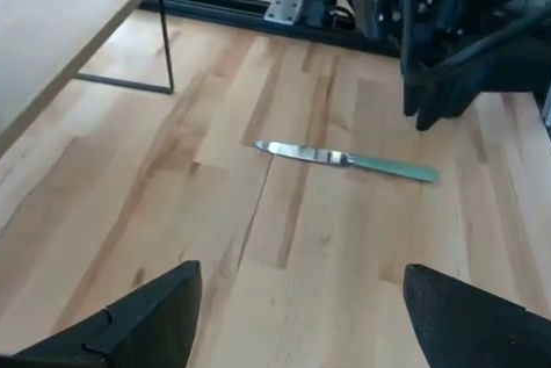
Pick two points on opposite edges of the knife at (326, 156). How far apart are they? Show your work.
Actual size ≈ 22.4 cm
Edges: (254, 144), (439, 176)
Size in pixels = √((439 - 254)² + (176 - 144)²) = 188 px
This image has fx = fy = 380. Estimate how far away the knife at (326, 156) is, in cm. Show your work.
Depth = focal length · actual size / size in pixels = 380 · 22.4 / 188 = 45.3 cm
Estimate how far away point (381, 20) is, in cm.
27.7
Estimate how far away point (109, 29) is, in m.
0.33
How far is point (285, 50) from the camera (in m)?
0.60
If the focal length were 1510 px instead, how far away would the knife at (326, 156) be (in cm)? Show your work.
Depth = focal length · actual size / size in pixels = 1510 · 22.4 / 188 = 179.9 cm
